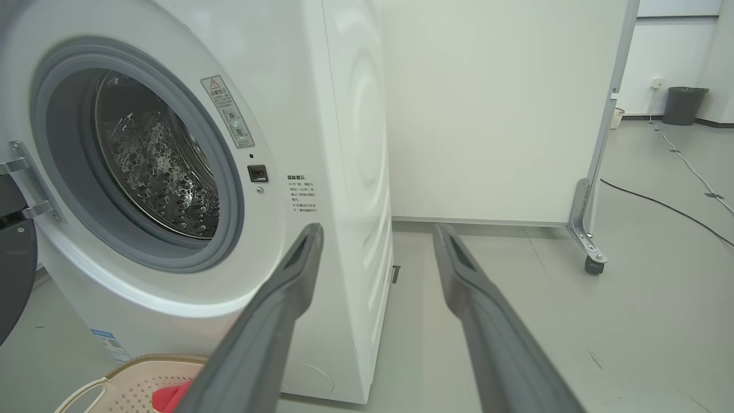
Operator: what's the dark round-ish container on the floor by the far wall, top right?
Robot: It looks like a dark trash bin.
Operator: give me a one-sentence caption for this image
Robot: A gripper's two grey fingers reach into a room with an open front-loading washing machine and a basket on the floor.
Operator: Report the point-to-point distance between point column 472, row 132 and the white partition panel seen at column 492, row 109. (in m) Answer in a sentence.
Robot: Measured point to point, point column 472, row 132 and the white partition panel seen at column 492, row 109 are 0.08 m apart.
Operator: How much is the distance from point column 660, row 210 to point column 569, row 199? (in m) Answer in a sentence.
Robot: The distance separating point column 660, row 210 and point column 569, row 199 is roughly 0.60 m.
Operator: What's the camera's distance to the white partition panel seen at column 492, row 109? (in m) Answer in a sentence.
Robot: The image puts the white partition panel seen at column 492, row 109 at a depth of 0.81 m.
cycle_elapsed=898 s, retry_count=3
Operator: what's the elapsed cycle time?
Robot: The elapsed cycle time is 898 s.
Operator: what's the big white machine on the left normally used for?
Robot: Washing clothes
